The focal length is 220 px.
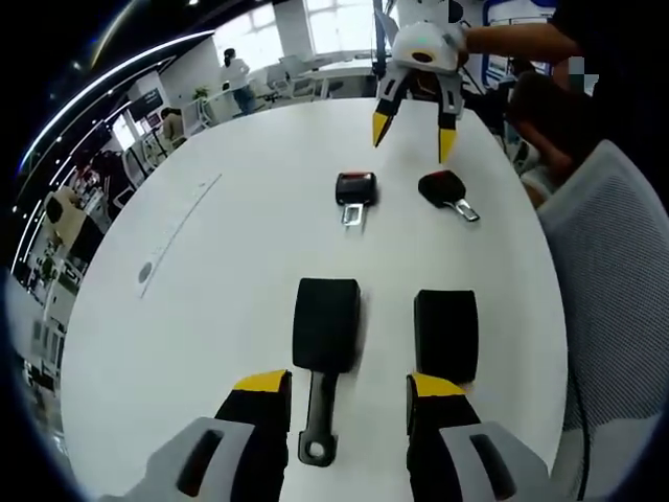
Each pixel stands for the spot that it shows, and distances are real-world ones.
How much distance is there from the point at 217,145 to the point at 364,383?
2.164 feet

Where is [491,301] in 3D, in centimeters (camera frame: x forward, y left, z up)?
(18.3, -14.6, -3.4)

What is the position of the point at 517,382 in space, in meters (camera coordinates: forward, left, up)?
(0.138, -0.161, -0.107)

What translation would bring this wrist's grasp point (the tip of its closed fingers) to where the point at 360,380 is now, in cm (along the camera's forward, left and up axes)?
(5.1, -0.9, -3.5)

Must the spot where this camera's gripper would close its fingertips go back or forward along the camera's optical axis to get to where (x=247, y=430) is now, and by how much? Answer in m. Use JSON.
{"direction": "back", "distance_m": 0.061}

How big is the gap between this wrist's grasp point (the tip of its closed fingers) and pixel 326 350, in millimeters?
47

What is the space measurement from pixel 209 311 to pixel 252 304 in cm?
6.0

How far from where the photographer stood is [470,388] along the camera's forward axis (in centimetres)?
14.7

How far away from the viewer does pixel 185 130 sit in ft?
5.978

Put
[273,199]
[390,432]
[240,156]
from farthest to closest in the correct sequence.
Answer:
[240,156]
[273,199]
[390,432]

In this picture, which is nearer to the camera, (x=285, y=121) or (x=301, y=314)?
(x=301, y=314)

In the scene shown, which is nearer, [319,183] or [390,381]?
[390,381]

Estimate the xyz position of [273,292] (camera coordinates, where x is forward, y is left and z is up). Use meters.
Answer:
(0.219, 0.074, -0.026)

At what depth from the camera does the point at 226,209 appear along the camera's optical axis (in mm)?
304

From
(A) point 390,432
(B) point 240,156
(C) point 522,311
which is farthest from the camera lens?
(B) point 240,156

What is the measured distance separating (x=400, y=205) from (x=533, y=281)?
188 mm

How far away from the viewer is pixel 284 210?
279 millimetres

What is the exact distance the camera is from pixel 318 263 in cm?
23.0

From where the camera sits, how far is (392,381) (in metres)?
0.163

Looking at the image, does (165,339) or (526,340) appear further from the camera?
(165,339)

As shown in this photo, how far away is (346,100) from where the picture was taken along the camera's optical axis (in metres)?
0.529

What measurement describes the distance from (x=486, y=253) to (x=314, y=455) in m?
0.262

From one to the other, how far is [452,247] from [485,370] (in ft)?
0.435

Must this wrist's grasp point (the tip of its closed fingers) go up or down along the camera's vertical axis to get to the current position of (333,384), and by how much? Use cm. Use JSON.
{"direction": "down", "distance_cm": 3.8}

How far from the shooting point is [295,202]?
285 mm

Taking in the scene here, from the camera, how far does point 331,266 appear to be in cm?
22.6

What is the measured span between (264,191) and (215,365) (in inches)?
9.89
